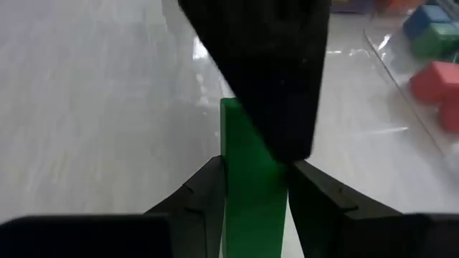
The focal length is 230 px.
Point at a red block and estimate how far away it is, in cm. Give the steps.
Location: (435, 81)
Edge pixels: (434, 61), (434, 103)
Size in pixels = 103 - 61 = 42 px
True size ~ 4.3 cm
Depth = focal length * true size / size in pixels = 230 * 4.3 / 42 = 23.5 cm
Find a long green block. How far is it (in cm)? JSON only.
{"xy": [255, 175], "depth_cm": 9.8}
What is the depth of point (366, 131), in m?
0.227
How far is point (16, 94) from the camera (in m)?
0.182
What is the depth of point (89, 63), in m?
0.210
